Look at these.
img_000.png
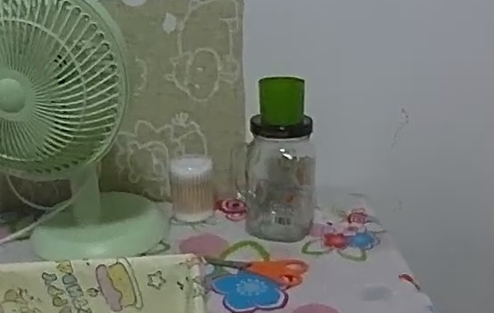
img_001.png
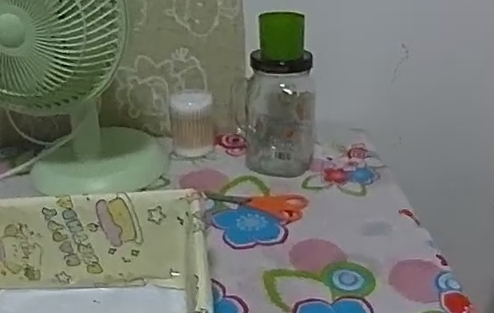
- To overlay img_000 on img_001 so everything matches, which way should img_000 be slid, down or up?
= up
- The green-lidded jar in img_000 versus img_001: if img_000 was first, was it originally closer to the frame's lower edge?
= yes
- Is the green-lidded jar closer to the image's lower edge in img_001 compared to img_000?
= no
